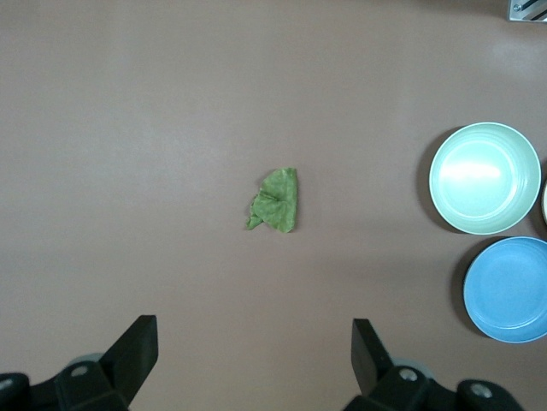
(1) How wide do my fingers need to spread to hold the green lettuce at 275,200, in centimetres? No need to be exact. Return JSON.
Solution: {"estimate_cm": 8}
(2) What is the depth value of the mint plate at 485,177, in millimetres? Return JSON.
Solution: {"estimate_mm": 598}
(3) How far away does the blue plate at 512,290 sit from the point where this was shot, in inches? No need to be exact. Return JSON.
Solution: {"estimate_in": 24}
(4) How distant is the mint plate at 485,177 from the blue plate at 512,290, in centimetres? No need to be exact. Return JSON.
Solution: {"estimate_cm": 22}
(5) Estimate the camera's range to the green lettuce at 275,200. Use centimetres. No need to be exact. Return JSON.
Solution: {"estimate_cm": 59}
